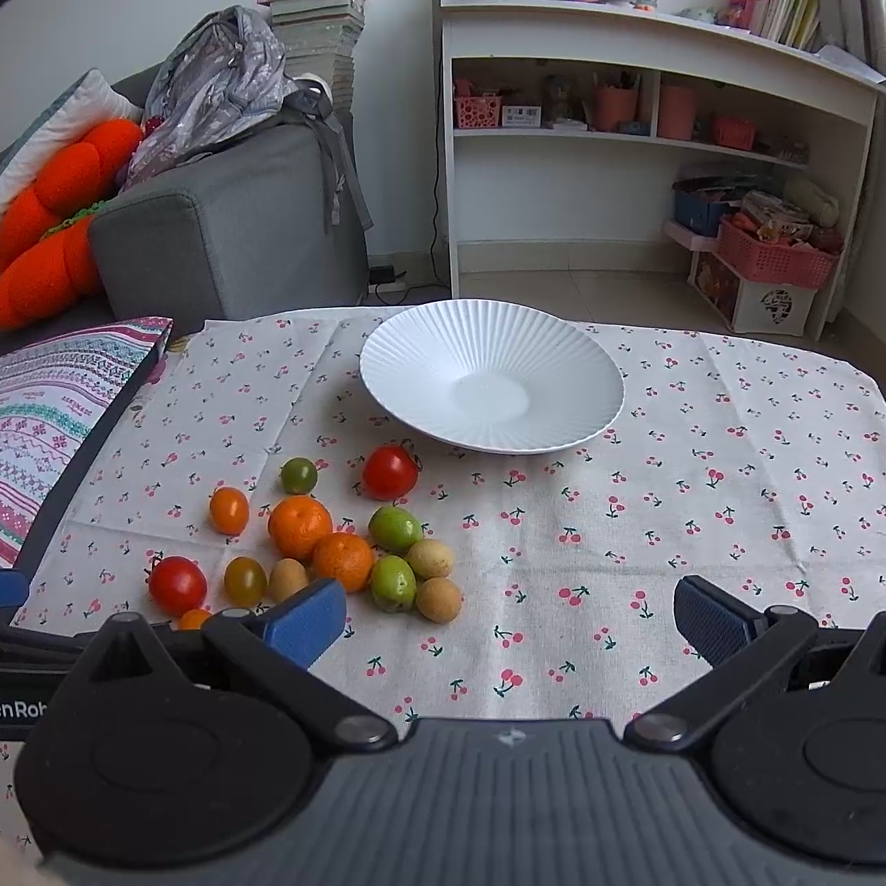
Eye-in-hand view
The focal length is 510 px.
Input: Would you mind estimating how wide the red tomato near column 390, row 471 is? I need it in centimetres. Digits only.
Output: 3.8
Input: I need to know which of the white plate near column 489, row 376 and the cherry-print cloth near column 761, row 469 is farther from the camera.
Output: white plate
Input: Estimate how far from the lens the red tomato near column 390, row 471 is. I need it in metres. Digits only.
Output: 0.329
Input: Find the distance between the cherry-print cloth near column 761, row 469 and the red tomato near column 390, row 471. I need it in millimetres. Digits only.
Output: 278
